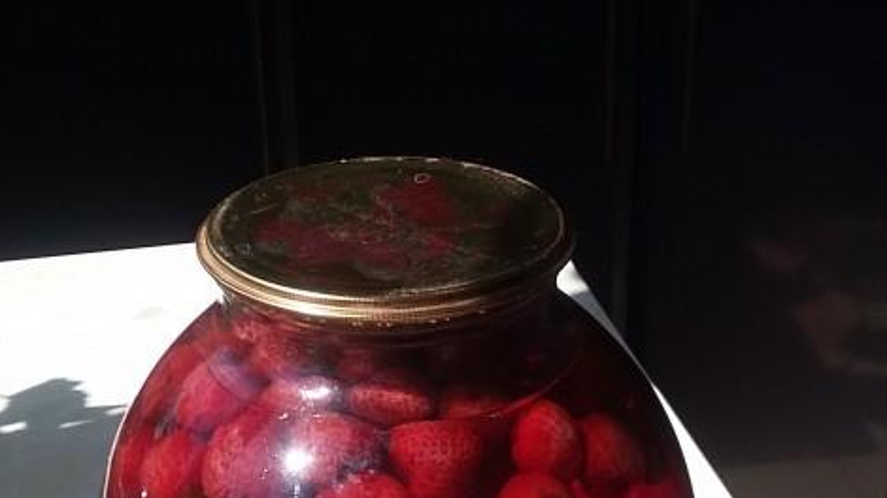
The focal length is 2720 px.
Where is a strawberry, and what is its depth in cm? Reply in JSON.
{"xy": [244, 464], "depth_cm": 66.4}
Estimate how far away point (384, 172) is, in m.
0.70
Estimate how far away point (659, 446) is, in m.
0.70
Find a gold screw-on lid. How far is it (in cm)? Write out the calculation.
Position in the image: (385, 240)
Edge pixels: (197, 244), (570, 236)
Size in pixels = √((570 - 197)² + (244 - 236)²) = 373 px
True size ≈ 9.0 cm
Distance from the camera = focal length · true size / size in pixels = 2720 · 9.0 / 373 = 65.6 cm
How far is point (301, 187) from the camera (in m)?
0.69
